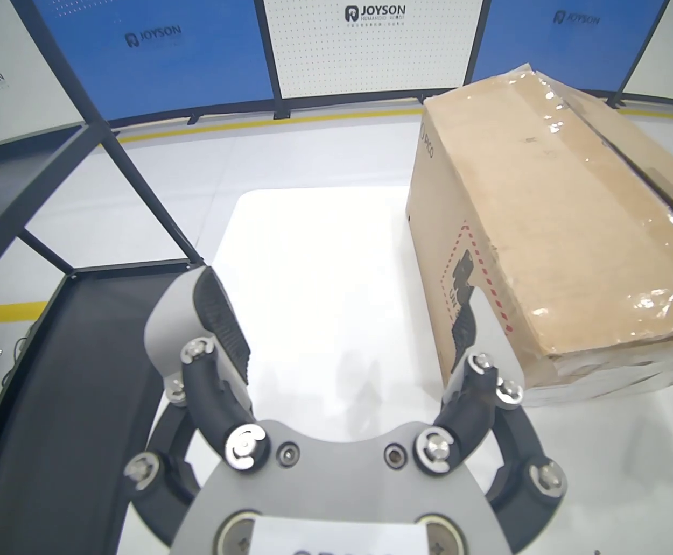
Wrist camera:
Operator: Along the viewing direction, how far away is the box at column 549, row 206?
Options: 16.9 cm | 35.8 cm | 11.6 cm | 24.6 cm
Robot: 16.9 cm
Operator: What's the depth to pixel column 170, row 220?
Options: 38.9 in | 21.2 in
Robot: 21.2 in
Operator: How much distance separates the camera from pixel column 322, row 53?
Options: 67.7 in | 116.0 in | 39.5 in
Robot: 67.7 in
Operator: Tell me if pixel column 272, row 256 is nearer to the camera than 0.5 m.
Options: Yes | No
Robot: Yes
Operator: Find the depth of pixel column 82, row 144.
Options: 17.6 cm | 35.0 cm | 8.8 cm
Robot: 35.0 cm
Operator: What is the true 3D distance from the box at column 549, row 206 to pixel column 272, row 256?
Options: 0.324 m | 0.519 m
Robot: 0.324 m
